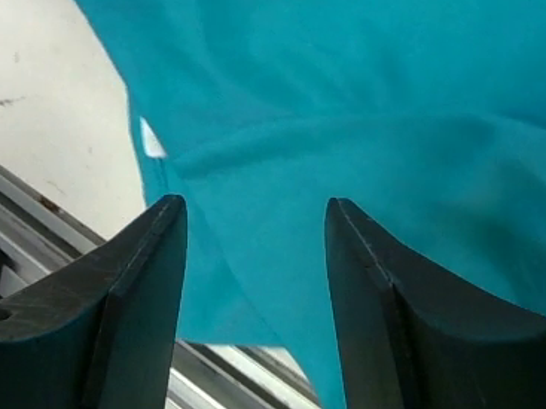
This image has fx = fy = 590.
> State the lateral offset of the teal cloth @ (458, 24) with respect to the gripper tips.
(A) left: 0.071 m (B) right: 0.071 m
B
> How far forward of the tool tip is the teal cloth @ (458, 24), along the tool axis?
(A) 0.212 m (B) 0.147 m (C) 0.101 m (D) 0.070 m
D
